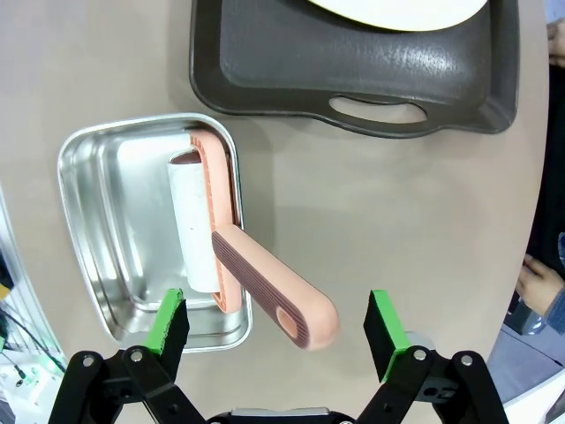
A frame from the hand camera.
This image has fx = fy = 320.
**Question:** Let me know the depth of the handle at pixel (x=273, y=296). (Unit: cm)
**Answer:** 14.1 centimetres

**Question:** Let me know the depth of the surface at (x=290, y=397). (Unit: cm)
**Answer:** 35.5 centimetres

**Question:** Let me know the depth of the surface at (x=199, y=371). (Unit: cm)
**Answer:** 32.3 centimetres

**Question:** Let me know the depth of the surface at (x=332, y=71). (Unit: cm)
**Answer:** 22.9 centimetres

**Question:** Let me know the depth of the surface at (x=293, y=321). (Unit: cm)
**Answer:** 12.8 centimetres

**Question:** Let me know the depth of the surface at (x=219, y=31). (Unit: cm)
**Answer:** 20.8 centimetres

